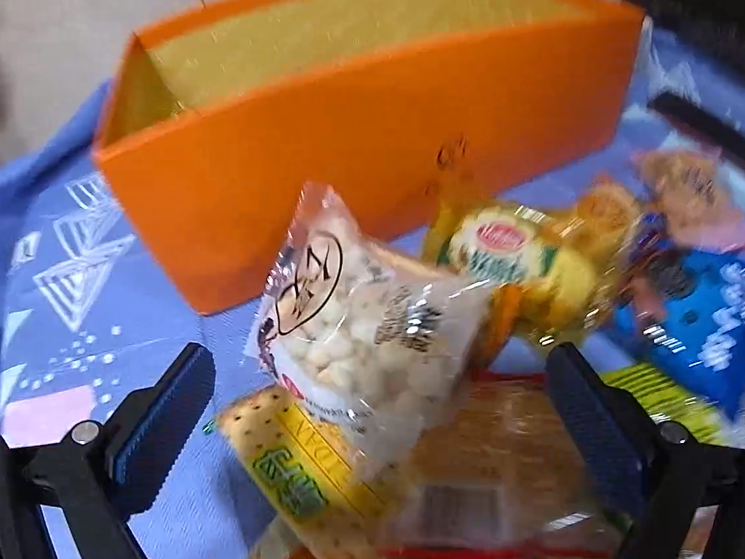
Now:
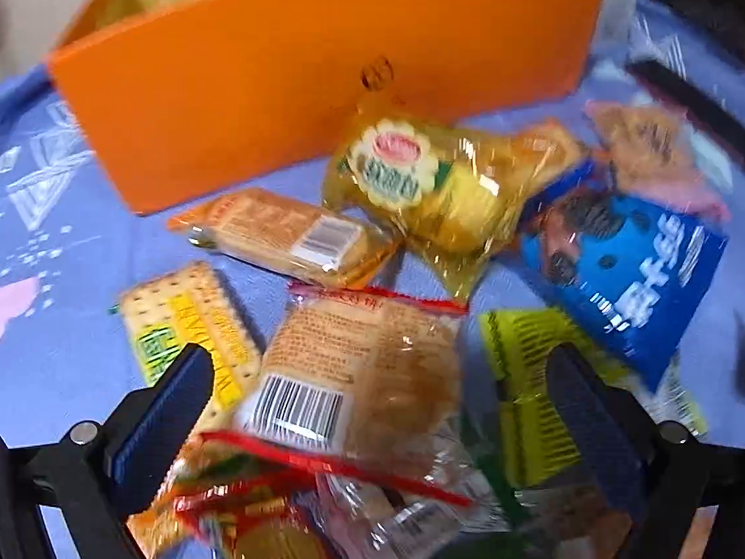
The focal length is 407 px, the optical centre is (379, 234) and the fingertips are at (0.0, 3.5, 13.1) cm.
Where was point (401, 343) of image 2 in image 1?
[530, 426]
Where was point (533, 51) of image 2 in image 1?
[583, 110]
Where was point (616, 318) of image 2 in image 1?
[700, 366]
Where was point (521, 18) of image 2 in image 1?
[575, 81]
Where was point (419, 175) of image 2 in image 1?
[525, 263]
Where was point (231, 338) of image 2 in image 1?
[355, 449]
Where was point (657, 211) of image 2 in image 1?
[716, 260]
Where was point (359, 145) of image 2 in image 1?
[459, 237]
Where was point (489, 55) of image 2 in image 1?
[546, 121]
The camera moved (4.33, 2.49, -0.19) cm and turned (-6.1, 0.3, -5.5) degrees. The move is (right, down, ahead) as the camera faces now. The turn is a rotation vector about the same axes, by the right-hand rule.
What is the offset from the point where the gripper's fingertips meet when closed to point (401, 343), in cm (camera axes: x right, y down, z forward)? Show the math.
In image 1: (530, 426)
Lens distortion: too large to triangulate
Depth: about 14.8 cm
Right of the camera = (x - centre x) * depth / focal length = (401 - 379) * 14.8 / 407 = 0.8 cm
Down from the camera = (y - centre y) * depth / focal length = (343 - 234) * 14.8 / 407 = 4.0 cm
Offset = (right, down, depth) - fingertips = (0.8, 4.0, 14.8) - (0.0, 3.5, 13.1) = (0.8, 0.5, 1.7) cm
Would closing now pinch that exact spot? no
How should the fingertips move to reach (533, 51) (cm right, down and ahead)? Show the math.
In image 1: (583, 110)
Lens distortion: too large to triangulate
Depth: about 23.5 cm
Right of the camera: about 10.2 cm
Down from the camera: about -12.1 cm
Offset = (right, down, depth) - fingertips = (10.2, -12.1, 23.5) - (0.0, 3.5, 13.1) = (10.2, -15.6, 10.4) cm
Would closing now pinch that exact spot? no
